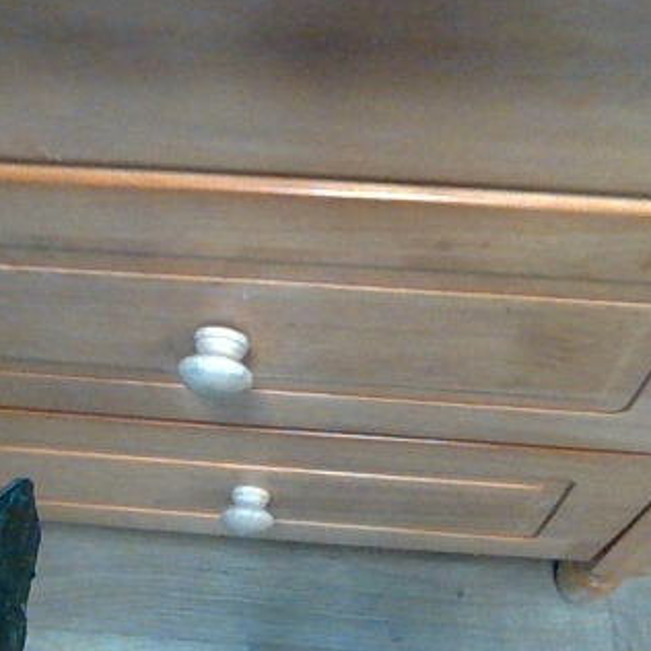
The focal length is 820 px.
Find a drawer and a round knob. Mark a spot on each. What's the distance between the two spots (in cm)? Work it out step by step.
Drawer: pixel (101, 470), depth ≈ 39.0 cm
Round knob: pixel (217, 373), depth ≈ 25.6 cm
Offset across the image ≈ 8.7 cm
Depth offset = 39.0 − 25.6 = 13.4 cm
Straight-line distance = √(offset across the image² + depth offset²) = √(8.7² + 13.4²) = 16.0 cm
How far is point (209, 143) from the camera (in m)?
0.20
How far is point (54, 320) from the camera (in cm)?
27.6
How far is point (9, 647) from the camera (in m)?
0.09
